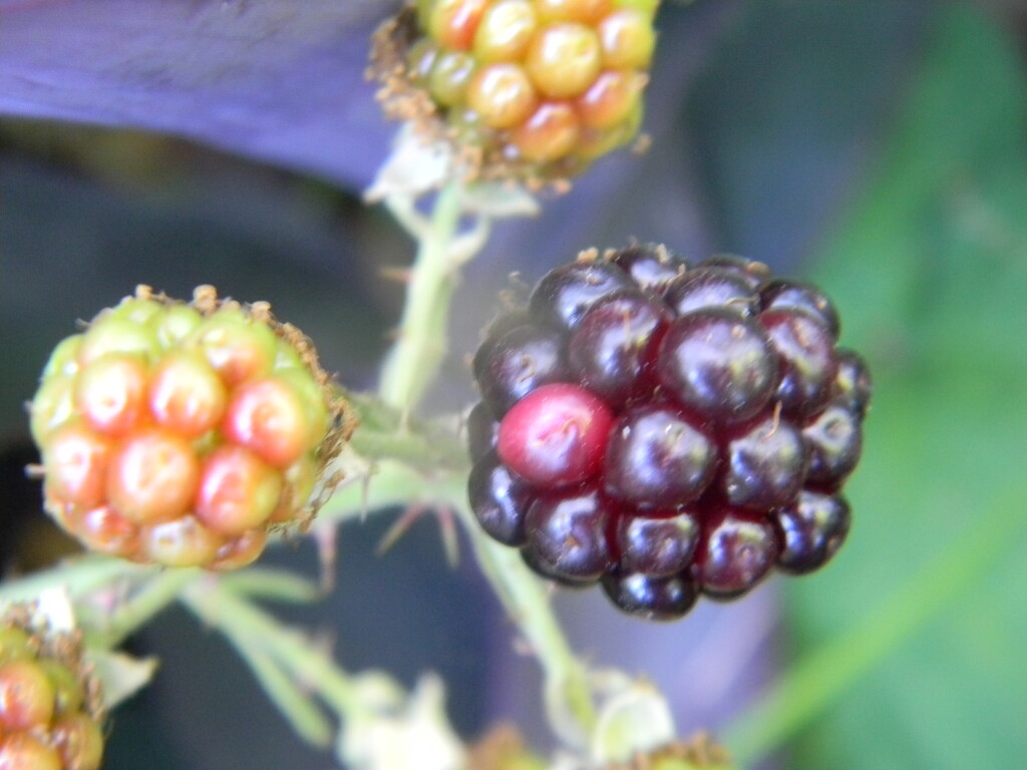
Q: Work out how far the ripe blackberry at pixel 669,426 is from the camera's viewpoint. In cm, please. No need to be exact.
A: 7 centimetres
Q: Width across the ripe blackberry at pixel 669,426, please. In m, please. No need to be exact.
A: 0.02 metres
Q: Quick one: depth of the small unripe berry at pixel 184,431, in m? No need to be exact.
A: 0.07 metres
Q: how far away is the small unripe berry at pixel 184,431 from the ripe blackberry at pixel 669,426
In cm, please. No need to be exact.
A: 2 centimetres
